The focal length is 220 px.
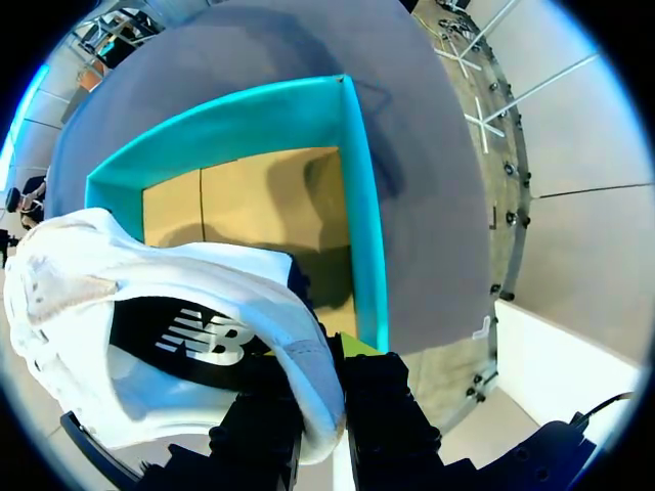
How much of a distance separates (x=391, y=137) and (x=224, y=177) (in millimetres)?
253

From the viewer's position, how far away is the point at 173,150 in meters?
0.20

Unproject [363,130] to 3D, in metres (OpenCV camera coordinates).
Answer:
(0.029, -0.091, 0.145)

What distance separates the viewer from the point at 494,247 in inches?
41.47

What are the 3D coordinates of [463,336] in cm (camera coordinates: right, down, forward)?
(24.0, 14.9, 30.1)

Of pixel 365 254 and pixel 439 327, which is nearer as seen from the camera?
pixel 365 254

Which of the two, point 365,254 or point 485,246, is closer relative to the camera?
point 365,254

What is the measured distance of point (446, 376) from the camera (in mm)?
1130

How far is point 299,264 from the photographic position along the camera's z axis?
28.8 cm

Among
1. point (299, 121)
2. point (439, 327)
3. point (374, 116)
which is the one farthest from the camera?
point (439, 327)

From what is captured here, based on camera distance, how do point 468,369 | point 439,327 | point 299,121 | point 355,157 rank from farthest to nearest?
point 468,369, point 439,327, point 299,121, point 355,157

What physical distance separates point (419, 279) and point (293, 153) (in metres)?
0.25

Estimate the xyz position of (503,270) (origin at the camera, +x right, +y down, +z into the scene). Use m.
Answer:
(1.157, 0.131, 1.060)

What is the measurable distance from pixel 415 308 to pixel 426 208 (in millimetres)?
149

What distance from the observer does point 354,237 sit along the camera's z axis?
0.781 feet

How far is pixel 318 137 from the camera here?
0.815 ft

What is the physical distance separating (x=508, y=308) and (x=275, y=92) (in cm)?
135.9

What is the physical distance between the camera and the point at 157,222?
288 millimetres

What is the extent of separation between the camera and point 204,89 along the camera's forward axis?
27.3cm

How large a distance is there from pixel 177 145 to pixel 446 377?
1.71 m

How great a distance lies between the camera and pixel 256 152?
27.1cm

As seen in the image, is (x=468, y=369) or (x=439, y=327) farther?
(x=468, y=369)

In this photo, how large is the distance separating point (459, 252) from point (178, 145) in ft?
1.36
